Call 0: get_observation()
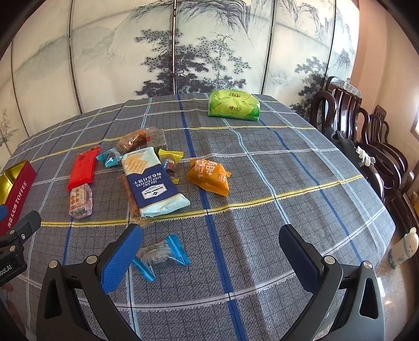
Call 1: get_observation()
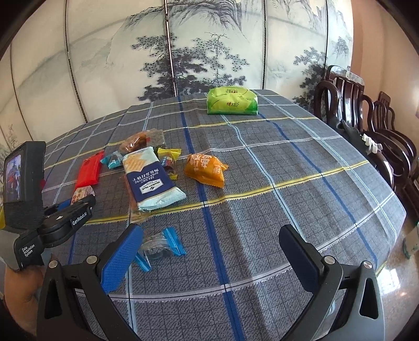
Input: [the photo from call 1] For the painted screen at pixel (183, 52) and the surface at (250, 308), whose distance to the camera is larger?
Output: Between the painted screen at pixel (183, 52) and the surface at (250, 308), the more distant from the lens is the painted screen at pixel (183, 52).
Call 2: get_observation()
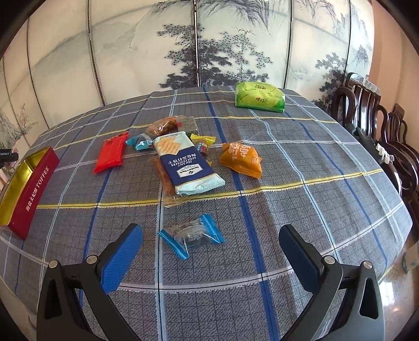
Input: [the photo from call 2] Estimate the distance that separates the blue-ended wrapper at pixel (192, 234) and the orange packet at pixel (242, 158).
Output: A straight line from the blue-ended wrapper at pixel (192, 234) to the orange packet at pixel (242, 158) would be 12.0 cm long.
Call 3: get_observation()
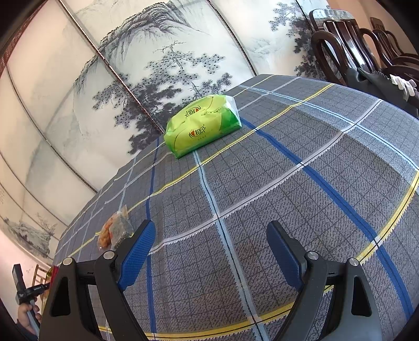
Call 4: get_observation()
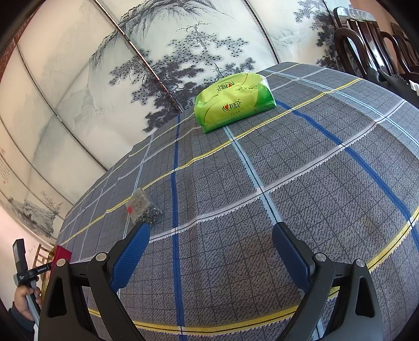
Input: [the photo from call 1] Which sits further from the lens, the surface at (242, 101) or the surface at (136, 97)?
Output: From the camera's viewpoint, the farther of the surface at (136, 97) and the surface at (242, 101) is the surface at (136, 97).
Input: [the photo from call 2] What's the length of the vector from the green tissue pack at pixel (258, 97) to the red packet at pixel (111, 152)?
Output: The estimated distance from the red packet at pixel (111, 152) to the green tissue pack at pixel (258, 97) is 36.8 cm.
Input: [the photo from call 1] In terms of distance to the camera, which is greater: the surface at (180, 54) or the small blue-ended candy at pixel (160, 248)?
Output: Between the surface at (180, 54) and the small blue-ended candy at pixel (160, 248), the more distant from the lens is the surface at (180, 54).
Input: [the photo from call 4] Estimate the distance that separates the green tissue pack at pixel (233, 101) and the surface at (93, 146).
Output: Taking depth into account, the green tissue pack at pixel (233, 101) and the surface at (93, 146) are 71.8 cm apart.
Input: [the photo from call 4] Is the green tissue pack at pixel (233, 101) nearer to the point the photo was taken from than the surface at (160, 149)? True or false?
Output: True.
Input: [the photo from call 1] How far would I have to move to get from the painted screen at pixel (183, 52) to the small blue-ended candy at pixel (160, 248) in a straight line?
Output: The small blue-ended candy at pixel (160, 248) lies at a distance from the painted screen at pixel (183, 52) of about 74.1 cm.
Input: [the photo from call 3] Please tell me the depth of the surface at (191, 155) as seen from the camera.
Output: The surface at (191, 155) appears at a camera distance of 28.8 cm.
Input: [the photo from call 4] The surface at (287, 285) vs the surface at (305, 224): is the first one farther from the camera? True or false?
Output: False.
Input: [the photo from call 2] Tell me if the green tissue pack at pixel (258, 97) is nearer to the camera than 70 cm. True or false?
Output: True.
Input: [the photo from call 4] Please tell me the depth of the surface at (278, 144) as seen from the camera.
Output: From the lens, the surface at (278, 144) is about 17.6 cm away.
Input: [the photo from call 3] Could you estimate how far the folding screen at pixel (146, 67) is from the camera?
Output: From where the picture was taken, the folding screen at pixel (146, 67) is about 46.9 cm away.
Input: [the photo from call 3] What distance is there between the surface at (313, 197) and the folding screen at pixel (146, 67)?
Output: Measured in 3D, the distance from the surface at (313, 197) to the folding screen at pixel (146, 67) is 64.7 cm.
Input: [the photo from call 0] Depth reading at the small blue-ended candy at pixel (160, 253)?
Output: The range from the camera to the small blue-ended candy at pixel (160, 253) is 14.2 cm.
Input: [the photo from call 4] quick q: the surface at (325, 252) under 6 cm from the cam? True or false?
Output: False.
